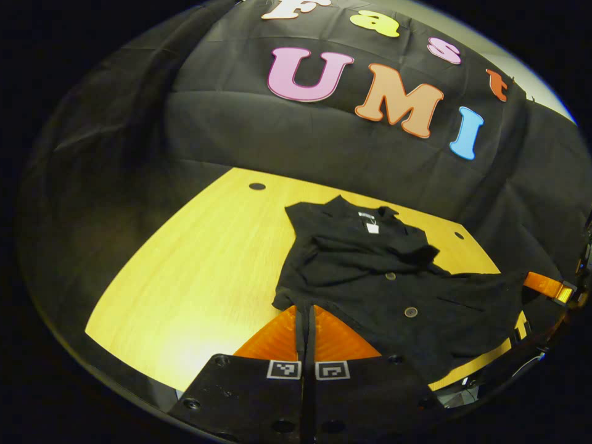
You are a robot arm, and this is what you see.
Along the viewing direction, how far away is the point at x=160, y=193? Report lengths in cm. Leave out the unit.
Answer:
74.2
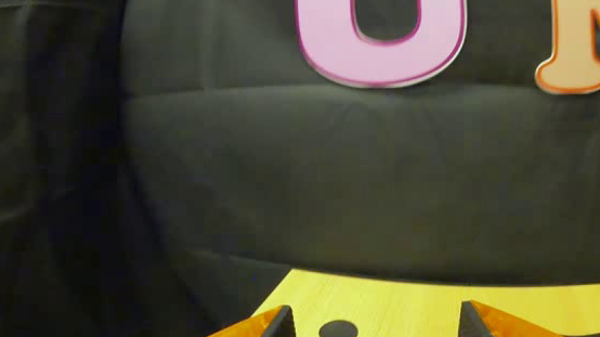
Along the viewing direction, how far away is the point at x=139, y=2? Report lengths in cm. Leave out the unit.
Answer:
64.2
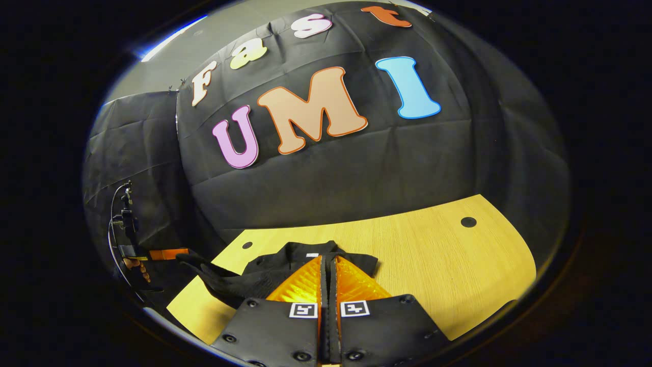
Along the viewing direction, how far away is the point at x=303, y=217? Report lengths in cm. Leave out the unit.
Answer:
75.3
